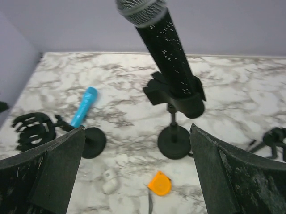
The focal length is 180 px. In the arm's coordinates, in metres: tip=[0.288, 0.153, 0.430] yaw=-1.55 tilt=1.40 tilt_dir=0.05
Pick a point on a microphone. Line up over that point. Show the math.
Microphone: pixel (166, 51)
Spot straight below the gripper: (165, 184)
Error right in the picture ≈ 0.031 m
Error up in the picture ≈ 0.098 m
Picture right, in the arm's axes = (cos(yaw), sin(yaw)) = (cos(-1.55), sin(-1.55)) = (0.021, -1.000)
Picture up, in the arm's axes = (-sin(yaw), cos(yaw)) = (1.000, 0.021)
Move = error right * picture right + error up * picture up = 0.031 * (0.021, -1.000) + 0.098 * (1.000, 0.021) = (0.099, -0.029) m
New position = tip + move = (0.288, 0.153) + (0.099, -0.029) = (0.387, 0.124) m
Length of the move = sqrt(0.099^2 + (-0.029)^2) = 0.103 m
Lined up already (within 0.02 m)? 0.103 >= 0.02, so no
